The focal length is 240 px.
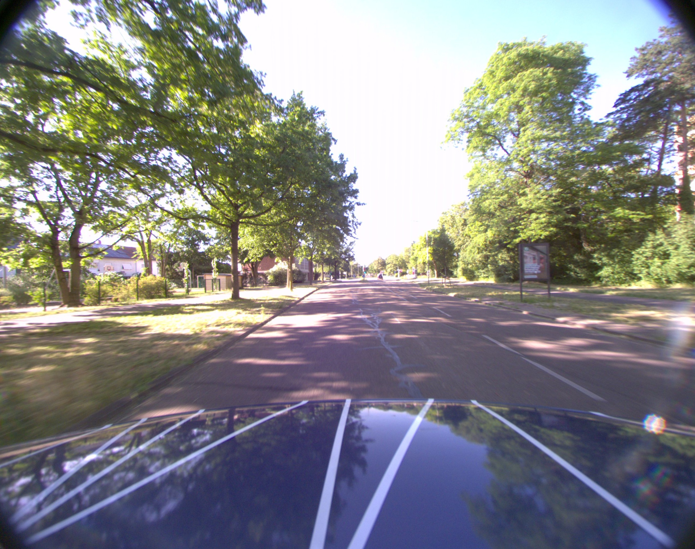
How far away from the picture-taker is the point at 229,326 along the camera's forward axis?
8280 mm

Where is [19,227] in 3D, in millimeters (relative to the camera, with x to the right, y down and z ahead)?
(-17803, -2679, 13193)

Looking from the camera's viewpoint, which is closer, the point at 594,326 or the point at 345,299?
the point at 594,326

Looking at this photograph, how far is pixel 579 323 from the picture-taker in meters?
7.95

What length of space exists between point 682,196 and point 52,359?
33.9 meters

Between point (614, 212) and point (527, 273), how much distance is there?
1405 centimetres

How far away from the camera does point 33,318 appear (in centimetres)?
1079

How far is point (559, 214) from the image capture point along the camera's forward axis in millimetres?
21018

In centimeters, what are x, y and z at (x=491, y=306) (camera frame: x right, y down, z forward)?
(734, 150, 1254)

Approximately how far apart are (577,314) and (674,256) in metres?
14.8

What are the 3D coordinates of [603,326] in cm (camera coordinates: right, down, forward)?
(790, 152, 758)

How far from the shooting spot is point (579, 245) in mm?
25130

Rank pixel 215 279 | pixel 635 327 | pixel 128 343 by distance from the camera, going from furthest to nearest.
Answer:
pixel 215 279, pixel 635 327, pixel 128 343

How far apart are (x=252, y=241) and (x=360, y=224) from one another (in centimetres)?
1236

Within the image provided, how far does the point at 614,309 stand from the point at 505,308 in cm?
365

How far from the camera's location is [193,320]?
9223 mm

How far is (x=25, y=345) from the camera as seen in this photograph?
658 centimetres

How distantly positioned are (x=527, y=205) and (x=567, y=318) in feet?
43.6

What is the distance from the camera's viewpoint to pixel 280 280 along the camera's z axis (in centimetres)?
4560

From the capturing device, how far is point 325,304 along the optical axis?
14.5 meters

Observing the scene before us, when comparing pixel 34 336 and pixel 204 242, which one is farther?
pixel 204 242

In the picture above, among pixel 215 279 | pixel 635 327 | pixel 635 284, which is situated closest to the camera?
pixel 635 327

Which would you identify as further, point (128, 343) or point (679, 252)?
point (679, 252)
